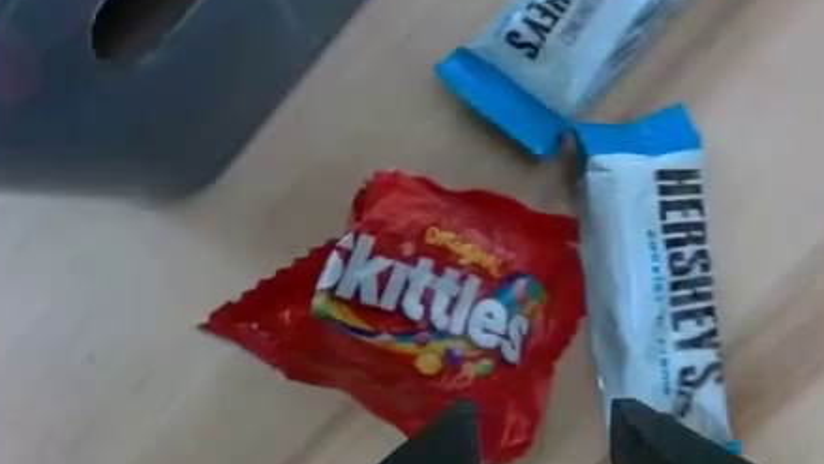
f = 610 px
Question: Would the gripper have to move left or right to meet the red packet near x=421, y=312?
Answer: left

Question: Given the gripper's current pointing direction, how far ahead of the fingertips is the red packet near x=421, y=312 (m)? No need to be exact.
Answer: 0.02

